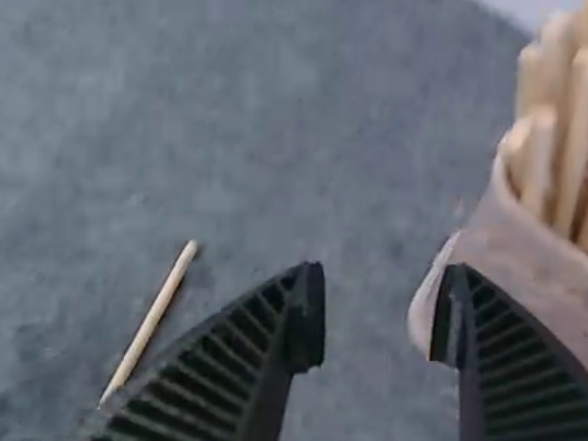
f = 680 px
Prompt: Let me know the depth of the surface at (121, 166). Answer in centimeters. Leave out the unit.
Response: 34.9

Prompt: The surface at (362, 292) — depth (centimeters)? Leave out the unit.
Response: 32.6

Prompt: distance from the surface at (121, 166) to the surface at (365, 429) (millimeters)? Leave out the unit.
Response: 171

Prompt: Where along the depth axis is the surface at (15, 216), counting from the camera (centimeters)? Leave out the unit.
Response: 33.8

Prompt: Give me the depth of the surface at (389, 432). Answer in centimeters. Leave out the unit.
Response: 30.2

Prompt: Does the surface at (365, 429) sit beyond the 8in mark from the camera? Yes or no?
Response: Yes.

